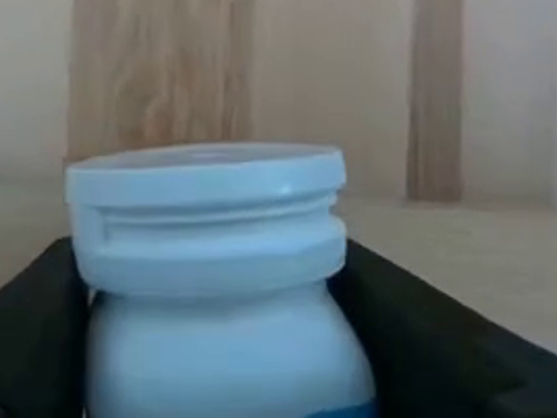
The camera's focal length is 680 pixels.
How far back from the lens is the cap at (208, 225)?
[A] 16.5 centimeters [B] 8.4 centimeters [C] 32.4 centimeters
B

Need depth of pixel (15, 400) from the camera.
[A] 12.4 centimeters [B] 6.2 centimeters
B

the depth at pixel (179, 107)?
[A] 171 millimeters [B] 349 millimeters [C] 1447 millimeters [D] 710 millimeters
A

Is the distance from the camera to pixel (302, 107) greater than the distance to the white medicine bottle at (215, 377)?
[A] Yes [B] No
A

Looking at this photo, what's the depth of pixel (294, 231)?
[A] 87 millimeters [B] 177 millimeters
A

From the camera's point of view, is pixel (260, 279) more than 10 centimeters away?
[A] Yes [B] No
B

